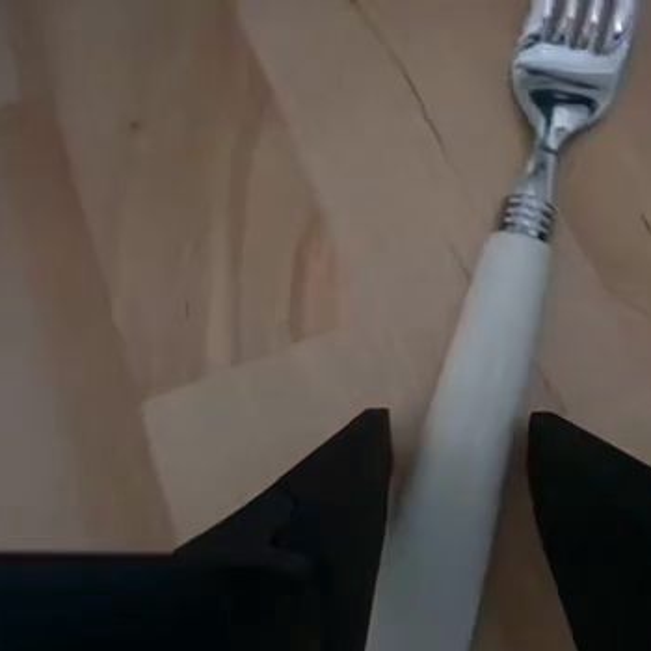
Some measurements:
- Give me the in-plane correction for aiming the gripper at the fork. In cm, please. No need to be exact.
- 2 centimeters to the right / 7 centimeters up
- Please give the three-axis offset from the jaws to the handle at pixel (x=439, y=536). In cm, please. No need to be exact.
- 1 centimeter to the left / 1 centimeter down / 2 centimeters back
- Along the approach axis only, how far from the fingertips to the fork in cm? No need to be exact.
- roughly 3 centimeters
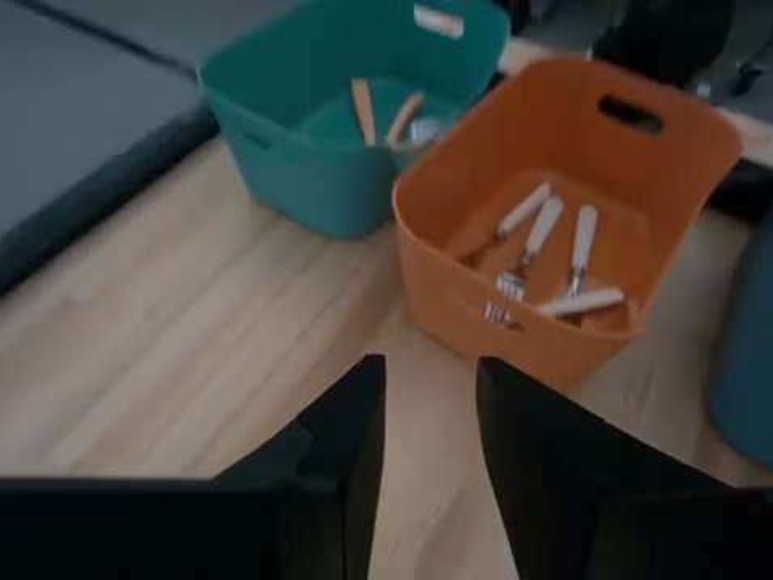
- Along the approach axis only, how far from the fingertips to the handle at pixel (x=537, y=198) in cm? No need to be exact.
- roughly 41 centimeters
